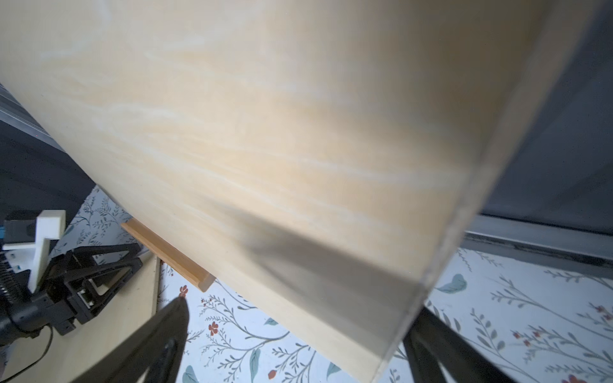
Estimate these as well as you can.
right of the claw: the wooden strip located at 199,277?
nope

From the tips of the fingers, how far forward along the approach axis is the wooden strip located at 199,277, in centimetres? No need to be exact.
14 cm.

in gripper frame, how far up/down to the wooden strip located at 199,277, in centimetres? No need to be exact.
Down: 13 cm.

